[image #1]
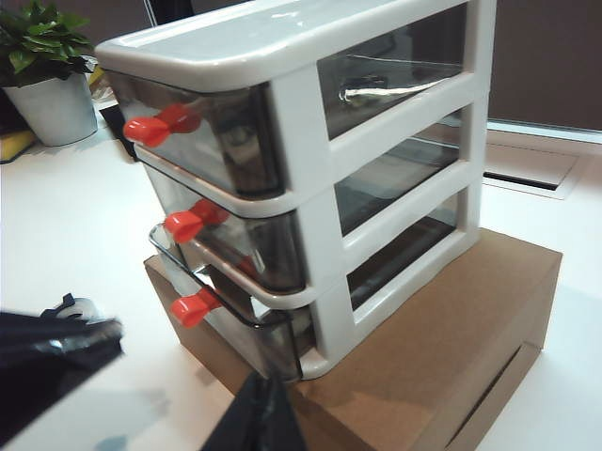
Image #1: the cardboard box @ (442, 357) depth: 214mm
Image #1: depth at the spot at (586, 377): 289mm
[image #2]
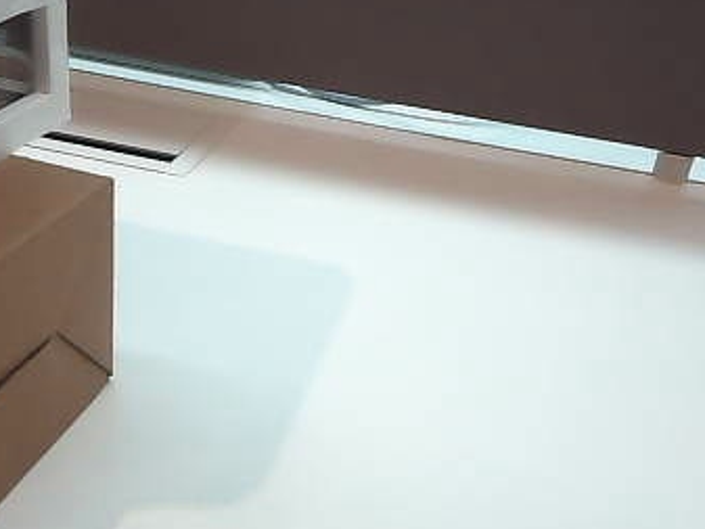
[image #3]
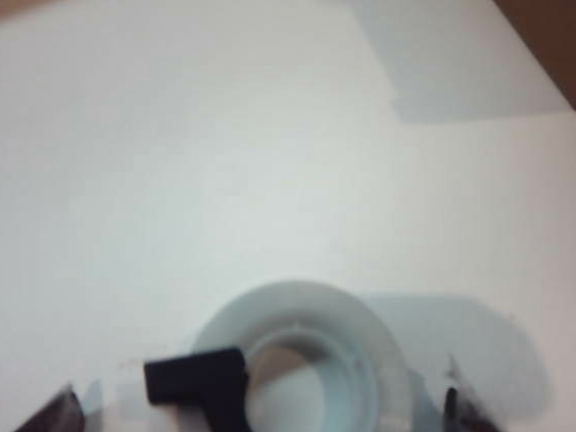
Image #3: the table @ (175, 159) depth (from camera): 143mm
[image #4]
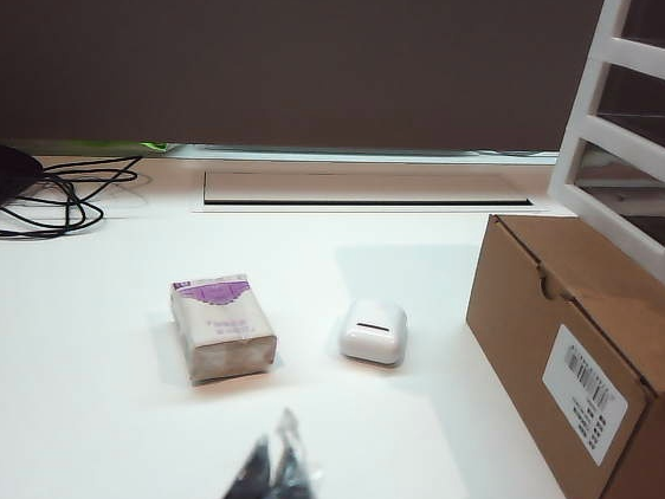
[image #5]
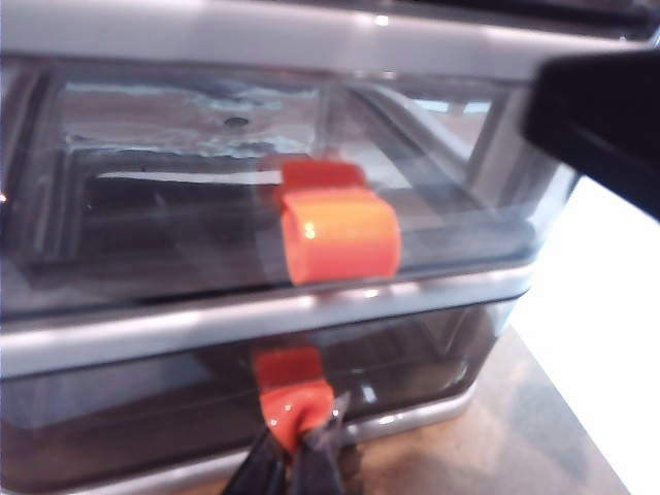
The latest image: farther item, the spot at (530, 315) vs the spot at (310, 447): the spot at (530, 315)
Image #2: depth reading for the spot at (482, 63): 643mm
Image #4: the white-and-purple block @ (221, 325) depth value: 335mm
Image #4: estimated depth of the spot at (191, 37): 616mm
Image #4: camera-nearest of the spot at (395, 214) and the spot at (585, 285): the spot at (585, 285)
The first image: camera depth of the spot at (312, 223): 171mm
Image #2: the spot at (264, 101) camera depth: 703mm
